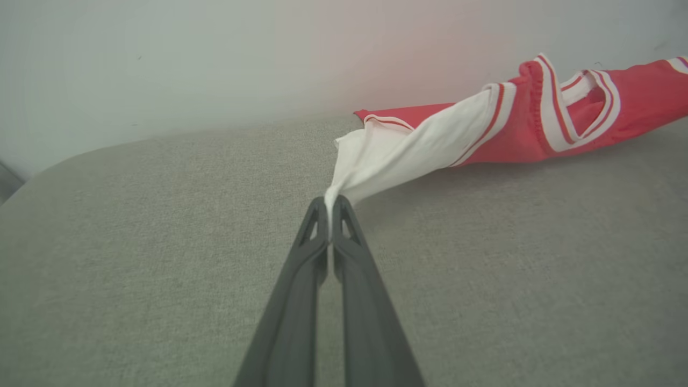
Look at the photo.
[INFO] less depth (the surface at (197, 169) vs the surface at (439, 196)): The surface at (439, 196).
[INFO] the surface at (109, 45) depth: 0.37 m.
[INFO] the surface at (290, 162) range from camera: 0.26 m.
[INFO] dist the surface at (290, 162) to the surface at (109, 45): 0.36 m.
[INFO] the surface at (545, 301) range from camera: 0.16 m.
[INFO] camera-to-surface at (194, 221) distance: 0.21 m.
[INFO] the surface at (366, 219) depth estimate: 0.21 m.
